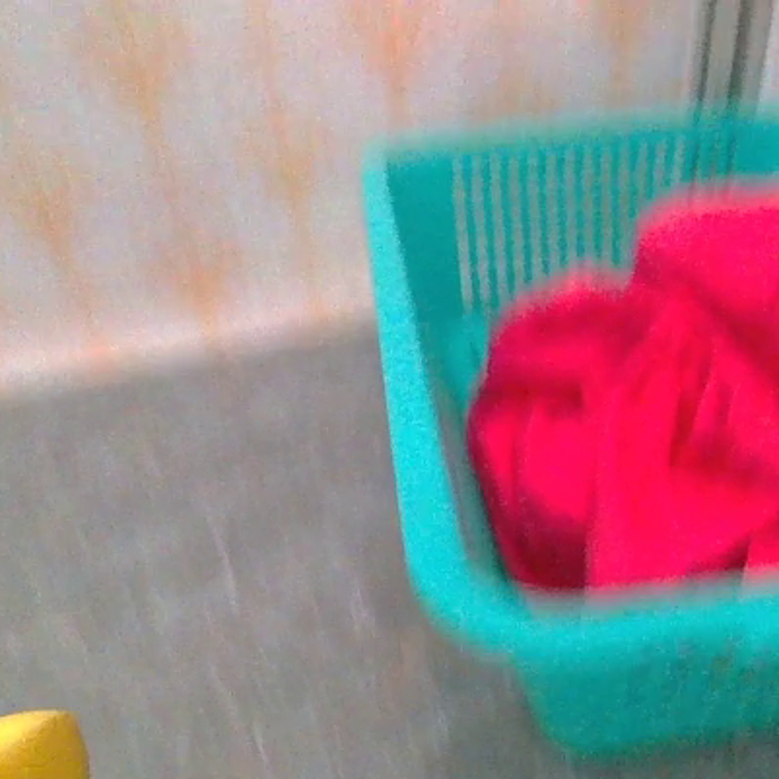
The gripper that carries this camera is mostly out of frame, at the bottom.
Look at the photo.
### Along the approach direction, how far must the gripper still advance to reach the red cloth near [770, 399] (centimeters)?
About 13.7 centimeters.

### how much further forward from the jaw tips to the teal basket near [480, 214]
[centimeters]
Estimated 37.4 centimeters.

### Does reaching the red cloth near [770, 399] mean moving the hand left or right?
For the red cloth near [770, 399], it's right.

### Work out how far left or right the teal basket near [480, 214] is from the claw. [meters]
0.011 meters right, more or less.

